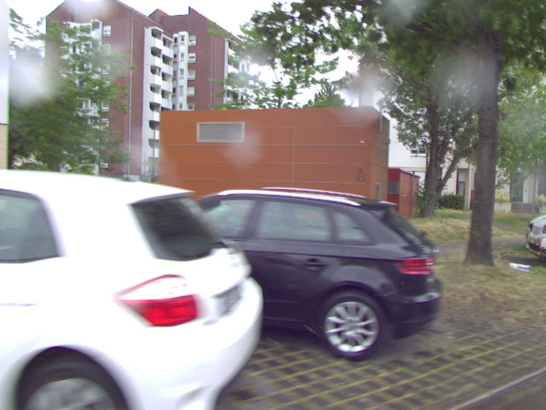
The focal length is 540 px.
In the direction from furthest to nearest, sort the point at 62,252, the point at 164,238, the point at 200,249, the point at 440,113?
the point at 440,113
the point at 164,238
the point at 200,249
the point at 62,252

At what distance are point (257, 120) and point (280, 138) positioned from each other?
102 centimetres

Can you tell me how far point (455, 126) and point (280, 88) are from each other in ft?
21.6

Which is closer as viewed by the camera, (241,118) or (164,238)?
(164,238)

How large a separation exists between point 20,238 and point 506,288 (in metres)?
6.36

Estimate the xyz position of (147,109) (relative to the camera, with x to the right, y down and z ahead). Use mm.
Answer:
(-18494, -13706, 80362)

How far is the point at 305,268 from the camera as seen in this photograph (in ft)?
16.1

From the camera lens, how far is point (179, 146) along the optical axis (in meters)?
18.5

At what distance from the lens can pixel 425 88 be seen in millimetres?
15460

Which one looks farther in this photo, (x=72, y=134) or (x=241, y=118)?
(x=72, y=134)

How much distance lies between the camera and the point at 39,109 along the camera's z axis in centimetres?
2449

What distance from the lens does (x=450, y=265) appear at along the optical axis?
8.48 metres

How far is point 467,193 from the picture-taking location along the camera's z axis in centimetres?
4097

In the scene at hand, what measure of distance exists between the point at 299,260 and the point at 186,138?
14.1 meters

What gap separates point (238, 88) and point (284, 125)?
6.76 metres

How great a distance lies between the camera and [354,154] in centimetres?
1628

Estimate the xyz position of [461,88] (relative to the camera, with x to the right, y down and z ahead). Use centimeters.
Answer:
(570, -340, 1599)

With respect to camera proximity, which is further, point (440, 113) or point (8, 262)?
point (440, 113)

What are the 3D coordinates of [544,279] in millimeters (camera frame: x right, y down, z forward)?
(4079, 1072, 7938)

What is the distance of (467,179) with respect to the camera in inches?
1611

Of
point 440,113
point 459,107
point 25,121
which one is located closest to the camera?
point 459,107

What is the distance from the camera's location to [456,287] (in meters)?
7.40

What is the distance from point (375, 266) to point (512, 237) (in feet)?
42.9
